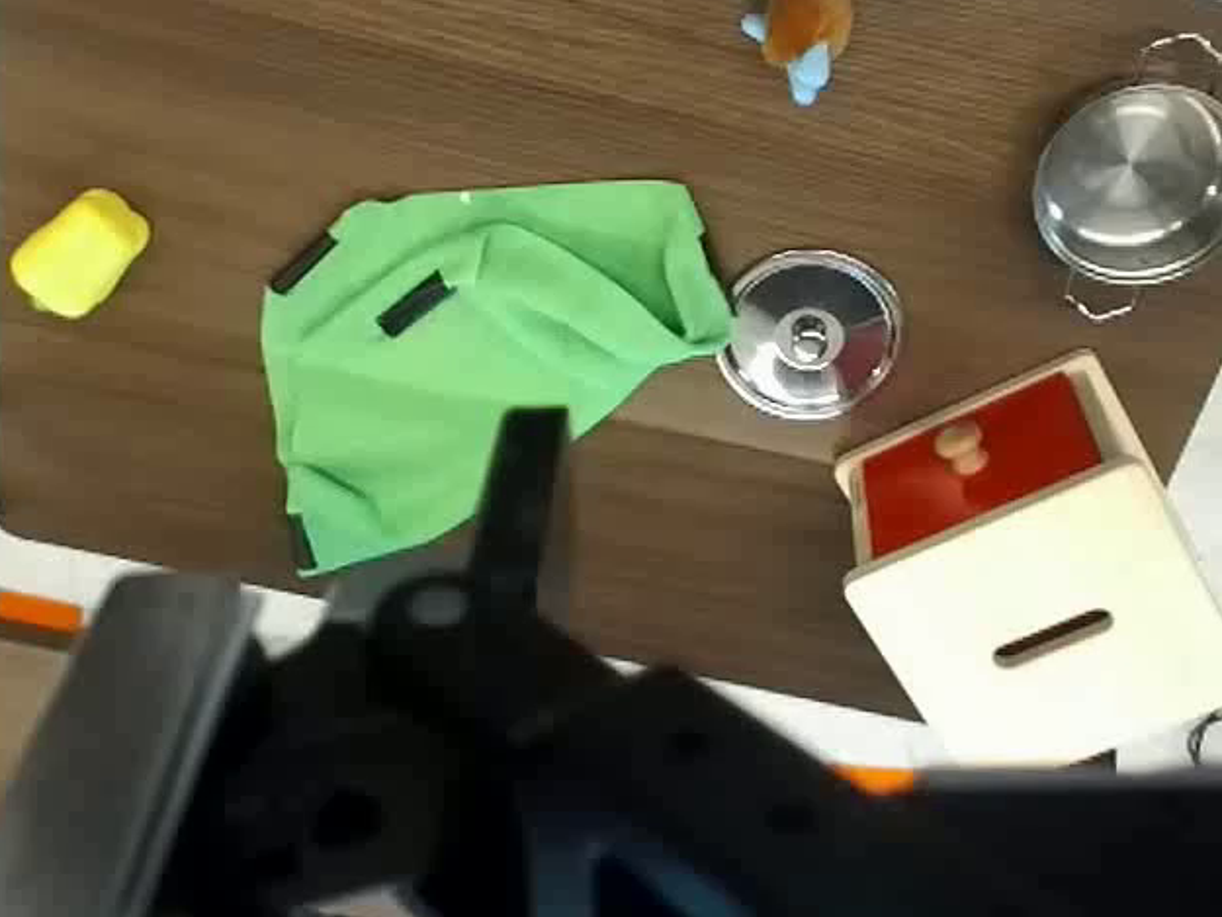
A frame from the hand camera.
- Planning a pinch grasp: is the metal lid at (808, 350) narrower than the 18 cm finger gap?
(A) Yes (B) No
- A
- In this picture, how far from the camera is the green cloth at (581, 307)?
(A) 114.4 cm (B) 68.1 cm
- B
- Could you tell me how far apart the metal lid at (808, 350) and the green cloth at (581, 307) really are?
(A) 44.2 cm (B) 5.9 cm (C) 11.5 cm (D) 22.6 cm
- C
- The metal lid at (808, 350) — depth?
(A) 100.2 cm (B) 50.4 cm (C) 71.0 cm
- C
